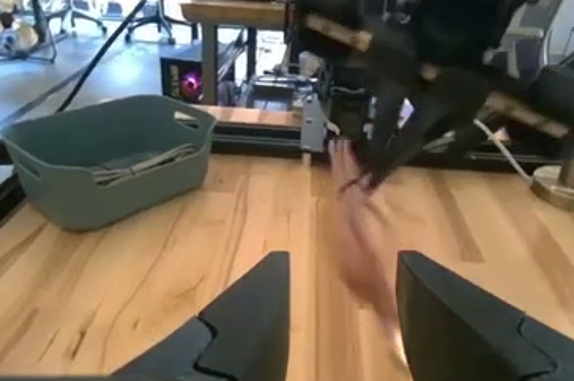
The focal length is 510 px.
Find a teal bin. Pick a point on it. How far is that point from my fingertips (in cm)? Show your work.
Where the fingertips would meet: at (347, 278), depth ~ 11.0 cm
Teal bin: at (109, 158), depth ~ 64.0 cm
Forward = object depth - fingertip depth = 64.0 - 11.0 = 53.0 cm
Right of the fingertips ~ -24.9 cm
Down from the fingertips ~ -5.8 cm
Straight-line distance = sqrt(forward**2 + right**2 + down**2) = sqrt(53.0**2 + (-24.9)**2 + (-5.8)**2) = 58.8 cm
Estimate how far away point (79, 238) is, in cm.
50.5
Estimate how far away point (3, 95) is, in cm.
325.9
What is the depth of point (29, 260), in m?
0.466
